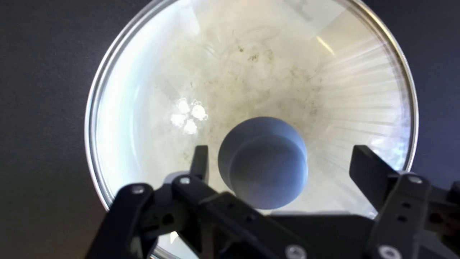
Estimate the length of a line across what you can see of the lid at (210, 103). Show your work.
Actual span ≈ 25.7 cm
Opposite edges: (88, 100), (416, 109)
Span in the image = √((416 - 88)² + (109 - 100)²) = 328 px
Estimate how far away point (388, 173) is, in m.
0.126
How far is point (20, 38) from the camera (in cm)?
25.5
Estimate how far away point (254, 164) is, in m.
0.176
